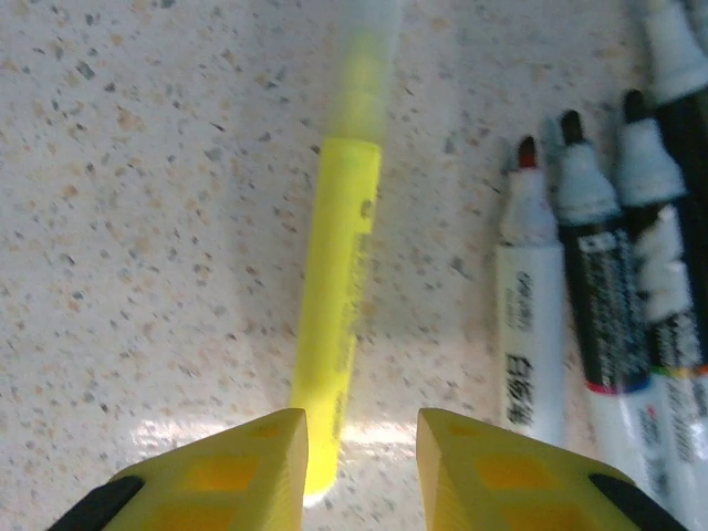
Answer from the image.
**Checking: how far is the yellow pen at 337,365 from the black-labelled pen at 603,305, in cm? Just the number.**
6.7

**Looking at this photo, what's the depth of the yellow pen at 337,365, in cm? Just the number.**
11.2

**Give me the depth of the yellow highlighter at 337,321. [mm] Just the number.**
109

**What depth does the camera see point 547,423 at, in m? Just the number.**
0.109

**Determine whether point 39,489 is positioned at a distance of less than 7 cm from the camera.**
no

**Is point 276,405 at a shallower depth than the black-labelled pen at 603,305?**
no

